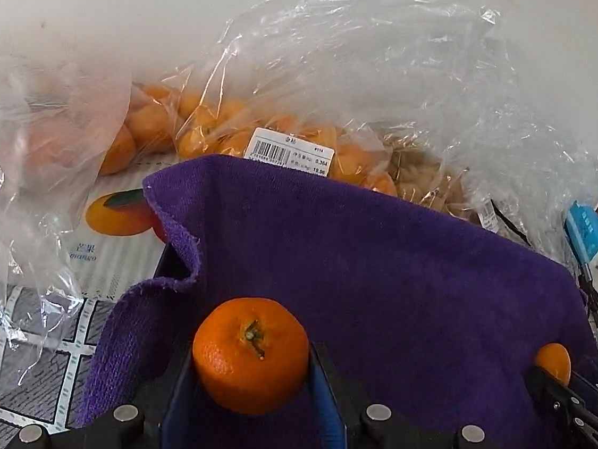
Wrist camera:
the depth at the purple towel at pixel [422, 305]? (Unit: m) Close to 0.178 m.
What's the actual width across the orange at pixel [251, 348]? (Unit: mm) roughly 39 mm
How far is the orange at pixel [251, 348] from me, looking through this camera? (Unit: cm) About 10.0 cm.
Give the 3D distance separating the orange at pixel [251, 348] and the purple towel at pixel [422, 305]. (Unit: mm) They're about 130 mm apart.
